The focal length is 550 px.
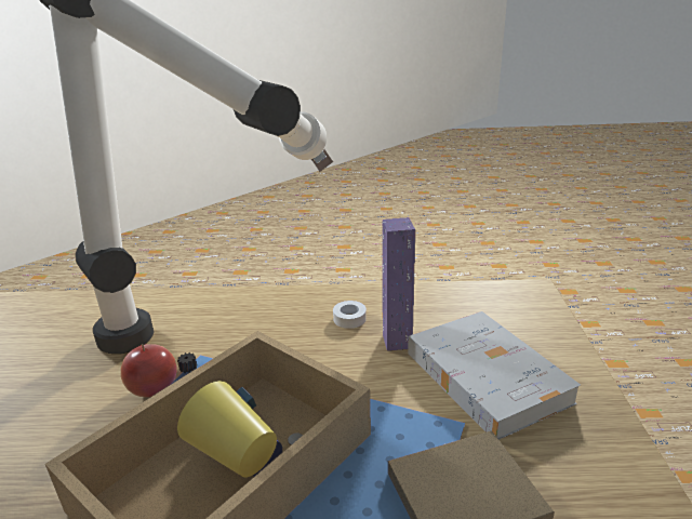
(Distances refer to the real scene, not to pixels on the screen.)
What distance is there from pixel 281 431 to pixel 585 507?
0.361 metres

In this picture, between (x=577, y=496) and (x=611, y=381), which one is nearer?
(x=577, y=496)

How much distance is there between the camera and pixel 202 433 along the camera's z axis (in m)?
0.587

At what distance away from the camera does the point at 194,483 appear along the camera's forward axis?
640 millimetres

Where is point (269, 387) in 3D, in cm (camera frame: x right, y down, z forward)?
(-10.8, 18.1, 78.3)

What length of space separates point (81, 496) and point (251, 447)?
0.169m

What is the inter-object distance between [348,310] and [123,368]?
1.213 ft

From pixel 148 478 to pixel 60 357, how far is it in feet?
1.079

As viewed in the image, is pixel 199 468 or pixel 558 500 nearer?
pixel 558 500

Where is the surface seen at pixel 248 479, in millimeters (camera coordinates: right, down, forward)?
(-114, 255, 643)

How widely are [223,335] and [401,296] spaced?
30.7cm

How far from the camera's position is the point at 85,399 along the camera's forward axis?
2.570 ft

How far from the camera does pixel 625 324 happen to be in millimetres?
2262

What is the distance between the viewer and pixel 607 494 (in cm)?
61.5

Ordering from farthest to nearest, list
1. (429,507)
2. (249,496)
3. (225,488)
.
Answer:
(225,488), (429,507), (249,496)

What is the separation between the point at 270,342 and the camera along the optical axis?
75.7 cm

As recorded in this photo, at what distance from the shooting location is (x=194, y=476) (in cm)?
65.0

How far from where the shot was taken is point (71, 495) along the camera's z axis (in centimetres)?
55.3

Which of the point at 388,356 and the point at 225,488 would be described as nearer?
the point at 225,488

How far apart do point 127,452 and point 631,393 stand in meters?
1.785

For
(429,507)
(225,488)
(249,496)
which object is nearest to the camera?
(249,496)

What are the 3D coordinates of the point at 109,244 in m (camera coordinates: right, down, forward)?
(-0.346, -0.021, 0.813)

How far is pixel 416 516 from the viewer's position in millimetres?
572
